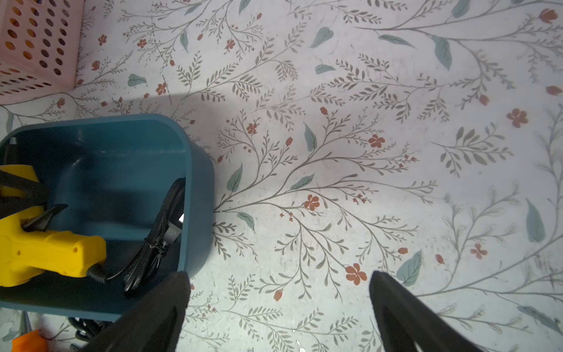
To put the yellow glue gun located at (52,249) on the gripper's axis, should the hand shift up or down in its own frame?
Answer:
down
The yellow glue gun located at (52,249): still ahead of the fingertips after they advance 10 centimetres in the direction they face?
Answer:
no
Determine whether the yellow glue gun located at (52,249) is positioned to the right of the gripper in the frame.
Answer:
no
